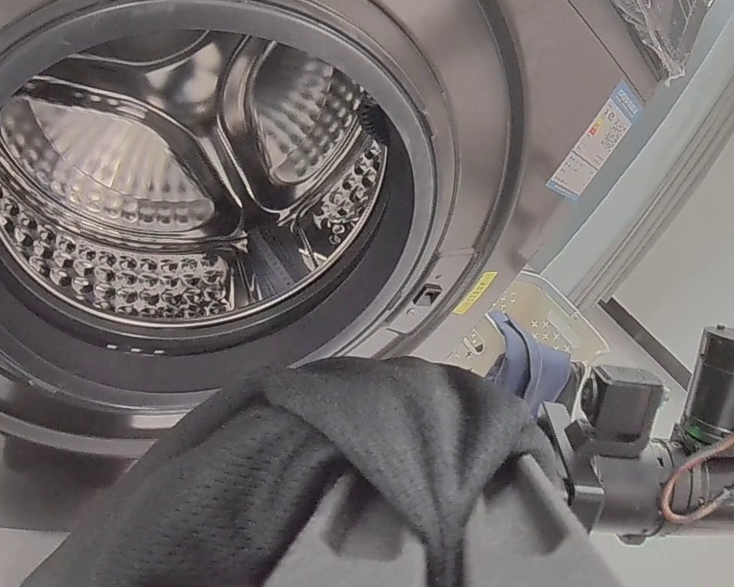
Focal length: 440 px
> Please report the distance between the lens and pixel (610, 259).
183.9 centimetres.
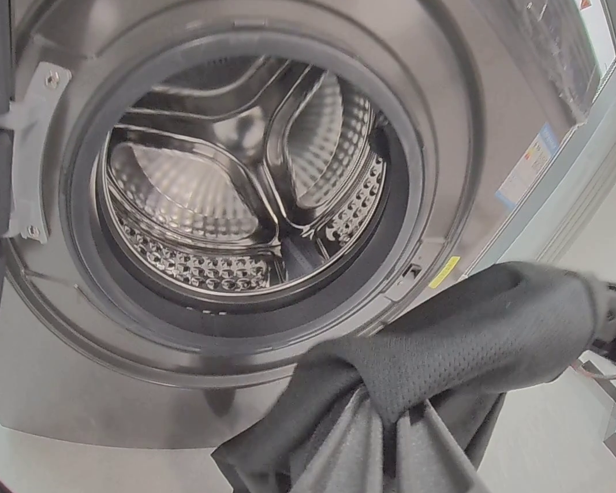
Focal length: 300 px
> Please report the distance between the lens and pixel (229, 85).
42.0 centimetres.
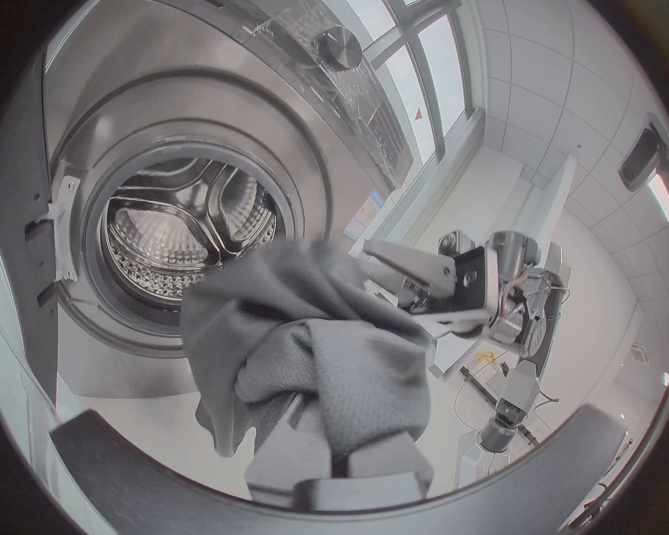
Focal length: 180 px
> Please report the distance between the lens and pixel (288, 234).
28.3 centimetres.
